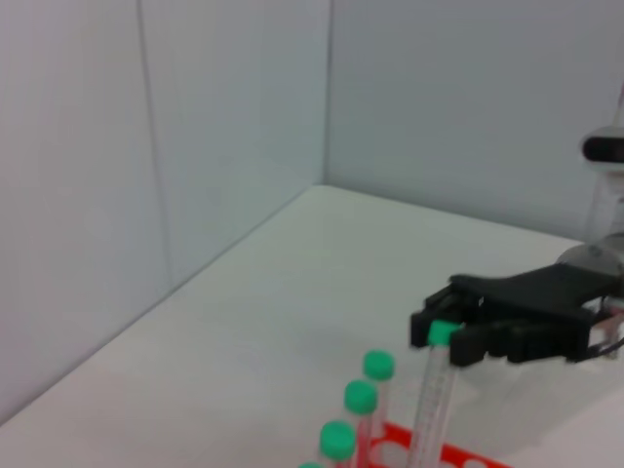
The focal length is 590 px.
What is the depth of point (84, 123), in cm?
47.4
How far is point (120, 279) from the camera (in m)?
0.57
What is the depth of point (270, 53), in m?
0.70
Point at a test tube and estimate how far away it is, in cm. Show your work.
Position in the image: (336, 448)
Edges: (320, 443), (355, 445)
Apparent size = sqrt((355 - 320)^2 + (445 - 443)^2) = 35 px
Real size: about 2.0 cm
Depth = focal length * real size / apparent size = 590 * 2.0 / 35 = 33.7 cm
